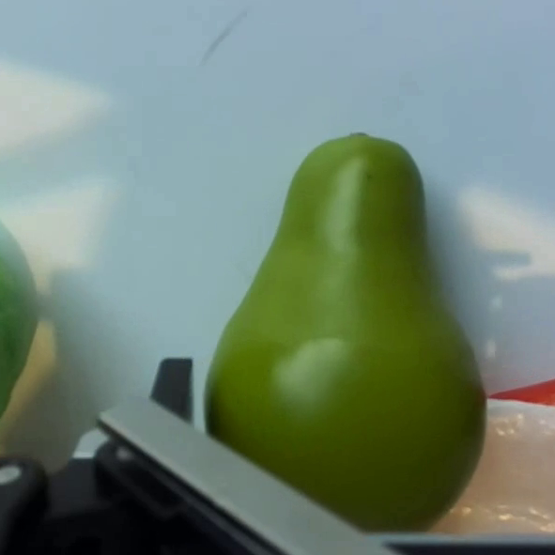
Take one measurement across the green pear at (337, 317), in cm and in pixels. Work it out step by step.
Real size ≈ 5.5 cm
Edges: (254, 279), (482, 383)
Apparent size = √((482 − 254)² + (383 − 279)²) = 251 px
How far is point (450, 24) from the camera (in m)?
0.170
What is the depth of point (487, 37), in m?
0.171
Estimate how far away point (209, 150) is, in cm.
18.1
